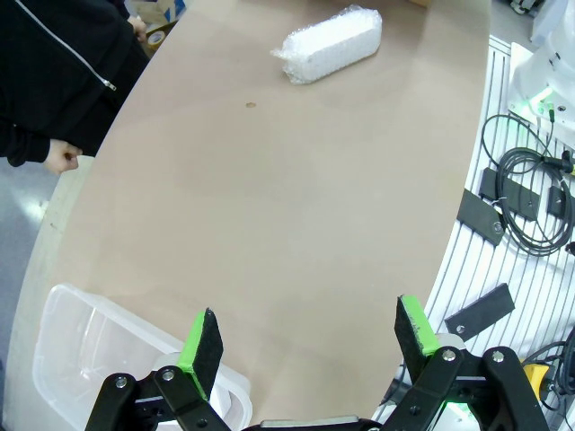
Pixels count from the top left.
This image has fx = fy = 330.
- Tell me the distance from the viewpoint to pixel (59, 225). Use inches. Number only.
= 58.5
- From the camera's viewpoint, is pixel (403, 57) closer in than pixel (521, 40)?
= yes
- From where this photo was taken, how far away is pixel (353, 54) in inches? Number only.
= 18.2
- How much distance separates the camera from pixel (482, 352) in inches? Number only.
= 20.6
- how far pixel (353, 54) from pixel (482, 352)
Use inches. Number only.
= 23.5
